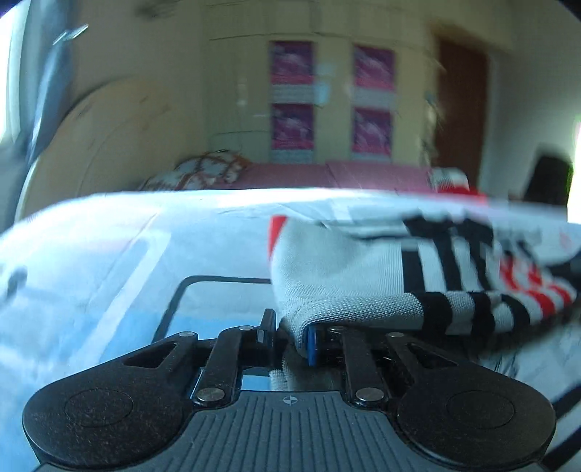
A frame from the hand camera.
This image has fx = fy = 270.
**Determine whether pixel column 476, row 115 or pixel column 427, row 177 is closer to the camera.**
Pixel column 427, row 177 is closer to the camera.

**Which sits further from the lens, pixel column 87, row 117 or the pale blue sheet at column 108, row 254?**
Pixel column 87, row 117, by depth.

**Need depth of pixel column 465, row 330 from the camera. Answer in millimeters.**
Pixel column 465, row 330 sits about 142 mm away.

